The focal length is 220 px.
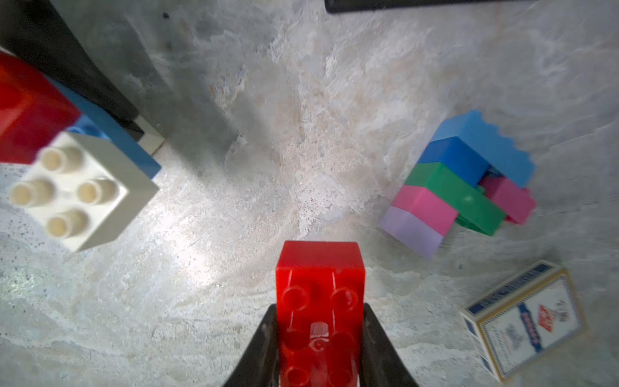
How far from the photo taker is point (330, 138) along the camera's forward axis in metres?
0.17

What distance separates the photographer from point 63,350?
166 mm

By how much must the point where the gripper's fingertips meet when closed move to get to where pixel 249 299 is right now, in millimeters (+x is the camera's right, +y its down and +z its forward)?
(-54, 31, 79)

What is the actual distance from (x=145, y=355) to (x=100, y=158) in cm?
16.9

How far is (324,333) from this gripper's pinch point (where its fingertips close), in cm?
2.6

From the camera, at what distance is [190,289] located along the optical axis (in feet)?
0.56

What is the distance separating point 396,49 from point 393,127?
0.187ft

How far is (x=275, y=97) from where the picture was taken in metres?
0.17

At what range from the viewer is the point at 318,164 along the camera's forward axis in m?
0.17

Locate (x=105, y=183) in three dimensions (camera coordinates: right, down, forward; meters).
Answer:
(-0.076, -0.002, 0.078)

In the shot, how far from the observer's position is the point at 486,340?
0.17 m

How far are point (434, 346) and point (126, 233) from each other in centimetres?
26.8

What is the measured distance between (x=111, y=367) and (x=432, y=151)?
0.29 metres

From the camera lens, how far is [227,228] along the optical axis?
169 millimetres

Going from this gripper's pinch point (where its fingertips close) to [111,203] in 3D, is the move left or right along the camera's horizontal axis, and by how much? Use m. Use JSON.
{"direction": "left", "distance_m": 0.077}

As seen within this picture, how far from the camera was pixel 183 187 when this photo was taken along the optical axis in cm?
16.4

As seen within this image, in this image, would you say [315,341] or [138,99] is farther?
[138,99]

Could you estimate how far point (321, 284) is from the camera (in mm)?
70

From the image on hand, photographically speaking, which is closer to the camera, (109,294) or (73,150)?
(73,150)

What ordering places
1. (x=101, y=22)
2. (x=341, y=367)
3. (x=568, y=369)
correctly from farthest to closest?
(x=568, y=369) → (x=101, y=22) → (x=341, y=367)

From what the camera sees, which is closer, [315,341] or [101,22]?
[315,341]

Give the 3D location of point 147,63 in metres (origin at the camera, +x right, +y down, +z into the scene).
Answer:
(-0.121, -0.086, 0.157)

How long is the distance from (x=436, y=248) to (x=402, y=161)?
6.7 cm

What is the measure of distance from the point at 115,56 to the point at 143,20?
0.103ft

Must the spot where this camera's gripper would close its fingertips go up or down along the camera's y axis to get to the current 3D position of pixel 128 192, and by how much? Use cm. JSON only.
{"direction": "up", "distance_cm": 5.0}

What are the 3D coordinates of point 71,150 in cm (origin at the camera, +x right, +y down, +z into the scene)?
(-8.6, -1.3, 7.6)

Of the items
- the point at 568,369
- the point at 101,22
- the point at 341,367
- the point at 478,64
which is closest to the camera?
the point at 341,367
